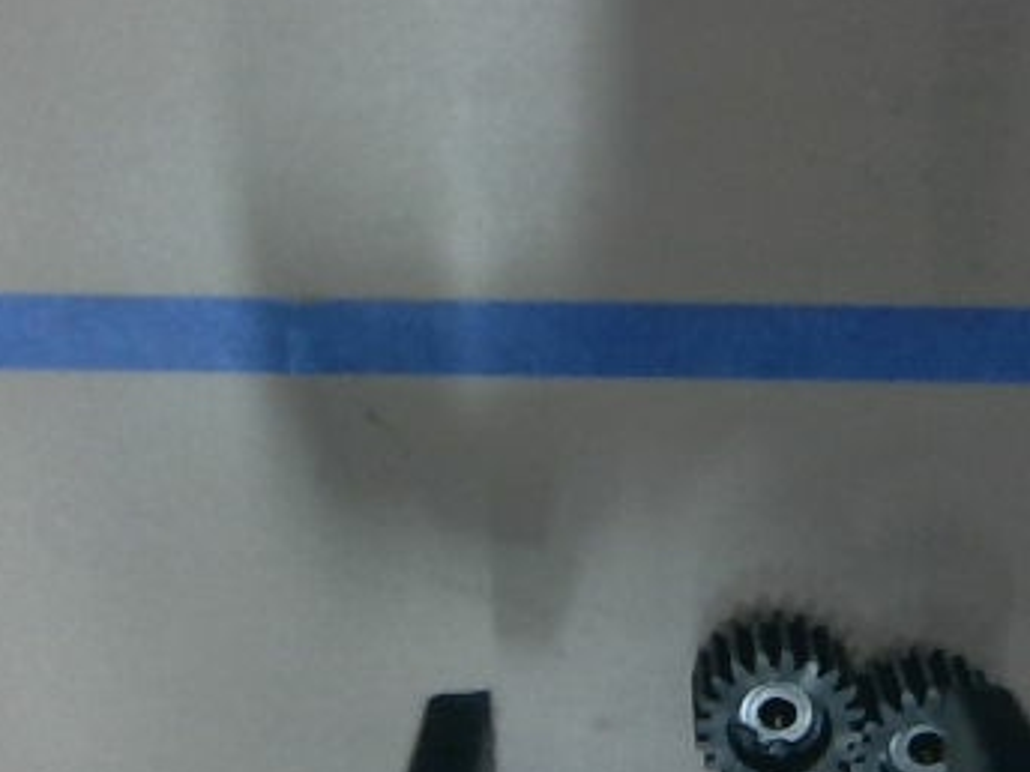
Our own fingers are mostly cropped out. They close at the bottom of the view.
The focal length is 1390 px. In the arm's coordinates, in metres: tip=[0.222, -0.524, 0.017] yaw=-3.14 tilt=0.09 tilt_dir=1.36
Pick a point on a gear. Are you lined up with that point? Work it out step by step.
Gear: pixel (776, 713)
Spot straight below the gripper: (710, 682)
Error right in the image ≈ 0.009 m
Error up in the image ≈ -0.006 m
Image right, in the arm's axes = (cos(yaw), sin(yaw)) = (cos(-3.14), sin(-3.14)) = (-1.000, -0.002)
Image up, in the arm's axes = (-sin(yaw), cos(yaw)) = (0.002, -1.000)
Move = error right × image right + error up × image up = 0.009 × (-1.000, -0.002) + (-0.006) × (0.002, -1.000) = (-0.009, 0.006) m
Goal = tip + move = (0.222, -0.524) + (-0.009, 0.006) = (0.213, -0.518) m
Distance to move = √((-0.009)² + 0.006²) = 0.011 m
Lined up (within 0.02 m)? 0.011 < 0.02, so yes
